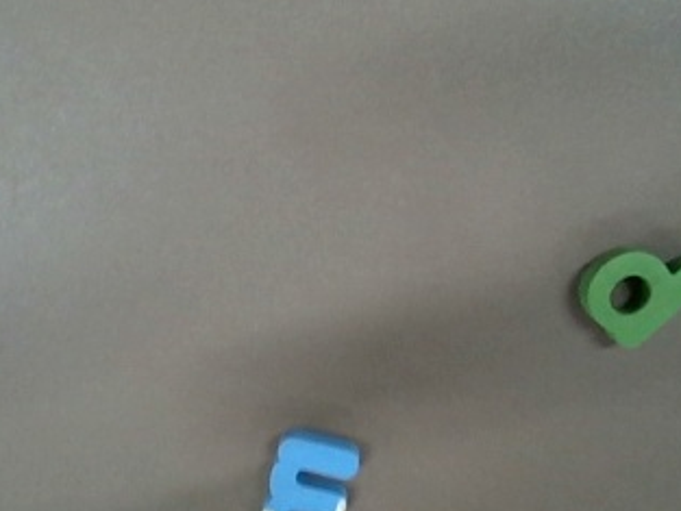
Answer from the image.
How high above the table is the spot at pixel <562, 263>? 0.0 inches
